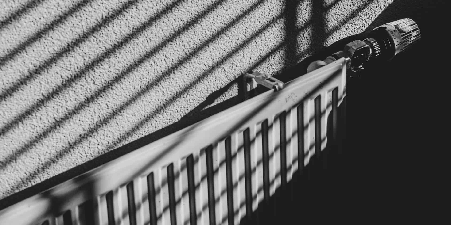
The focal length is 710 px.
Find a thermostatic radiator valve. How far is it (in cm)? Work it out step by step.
Position in the image: (376, 45)
Endpoints: (307, 71), (419, 28)
Size in pixels = sqrt((419 - 307)^2 + (71 - 28)^2) = 120 px
Real size: about 16.5 cm
Depth = focal length * real size / size in pixels = 710 * 16.5 / 120 = 97.6 cm
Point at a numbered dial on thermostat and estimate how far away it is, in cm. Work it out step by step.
Position in the image: (402, 33)
Endpoints: (376, 27), (420, 37)
Size in pixels = sqrt((420 - 376)^2 + (37 - 27)^2) = 45 px
Real size: about 6.3 cm
Depth = focal length * real size / size in pixels = 710 * 6.3 / 45 = 99.4 cm
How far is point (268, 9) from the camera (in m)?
0.888
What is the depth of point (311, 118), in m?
0.876
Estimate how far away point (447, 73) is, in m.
1.118
